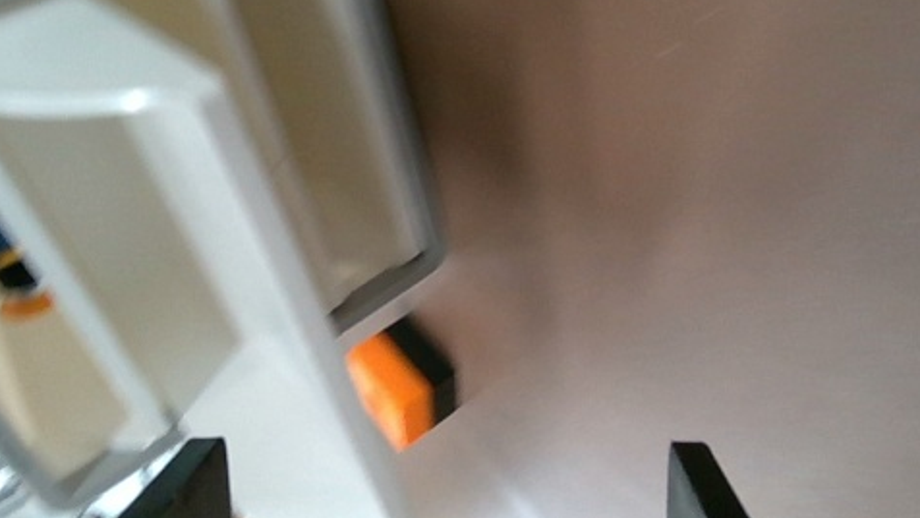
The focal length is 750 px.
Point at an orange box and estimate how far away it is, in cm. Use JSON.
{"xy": [391, 389], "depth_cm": 62.5}
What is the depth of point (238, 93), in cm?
41.4
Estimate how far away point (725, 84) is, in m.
0.27
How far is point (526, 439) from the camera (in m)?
0.59
